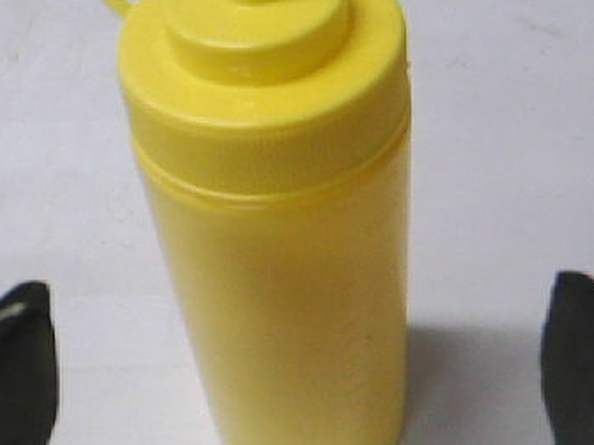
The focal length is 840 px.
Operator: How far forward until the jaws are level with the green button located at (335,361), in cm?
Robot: not found
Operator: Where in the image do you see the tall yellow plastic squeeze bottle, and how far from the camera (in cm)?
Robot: (268,213), 16.8 centimeters
